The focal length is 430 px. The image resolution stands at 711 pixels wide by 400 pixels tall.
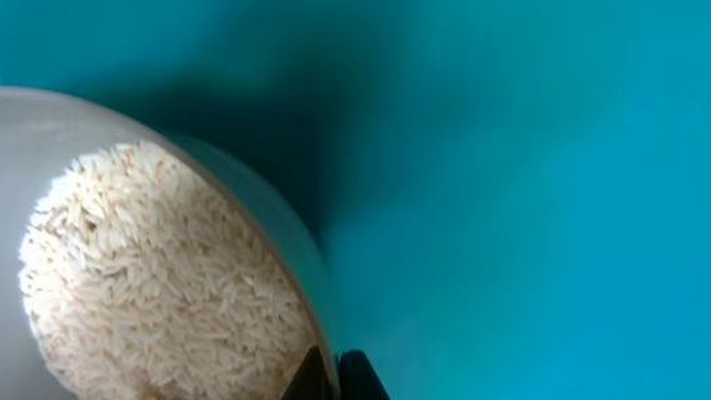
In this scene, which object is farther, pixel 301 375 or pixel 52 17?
pixel 52 17

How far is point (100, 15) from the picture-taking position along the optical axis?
11.7 cm

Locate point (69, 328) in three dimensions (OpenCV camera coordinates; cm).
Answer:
(-8.7, 3.9, 12.5)

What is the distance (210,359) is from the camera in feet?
0.411

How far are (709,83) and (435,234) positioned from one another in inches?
3.22

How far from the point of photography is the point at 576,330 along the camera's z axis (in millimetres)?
140

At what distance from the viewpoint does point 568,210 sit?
0.423 ft

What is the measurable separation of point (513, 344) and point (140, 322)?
0.119 m

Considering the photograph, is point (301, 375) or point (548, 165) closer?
point (301, 375)

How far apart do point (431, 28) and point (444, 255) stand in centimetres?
6.6

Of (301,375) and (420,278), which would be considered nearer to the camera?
(301,375)

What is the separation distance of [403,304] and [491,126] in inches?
2.41

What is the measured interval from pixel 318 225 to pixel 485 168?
0.171 ft

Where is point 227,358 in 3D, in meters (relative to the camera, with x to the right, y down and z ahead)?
(-0.038, 0.047, 0.125)

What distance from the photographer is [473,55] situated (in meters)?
0.118

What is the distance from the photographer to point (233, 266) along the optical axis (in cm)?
12.1

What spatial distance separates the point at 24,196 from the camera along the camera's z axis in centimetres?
11.4

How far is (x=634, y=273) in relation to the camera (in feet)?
0.439

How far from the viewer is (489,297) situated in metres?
0.138

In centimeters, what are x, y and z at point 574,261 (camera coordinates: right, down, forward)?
(6.7, 1.9, 13.3)

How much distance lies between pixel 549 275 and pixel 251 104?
0.104m
